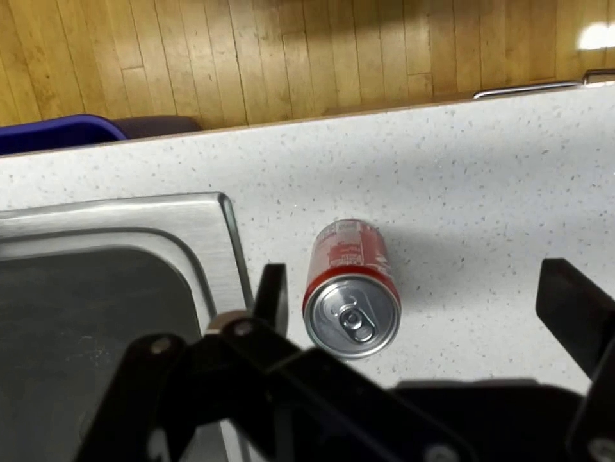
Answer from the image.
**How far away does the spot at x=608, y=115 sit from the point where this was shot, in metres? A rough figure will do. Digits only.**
0.32

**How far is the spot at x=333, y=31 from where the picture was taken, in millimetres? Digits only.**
1164

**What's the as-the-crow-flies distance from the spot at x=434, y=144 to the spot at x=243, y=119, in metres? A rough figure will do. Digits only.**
0.97

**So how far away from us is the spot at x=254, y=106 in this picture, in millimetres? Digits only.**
1230

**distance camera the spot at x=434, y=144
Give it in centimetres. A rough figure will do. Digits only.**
33

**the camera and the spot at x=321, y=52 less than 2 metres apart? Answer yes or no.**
yes

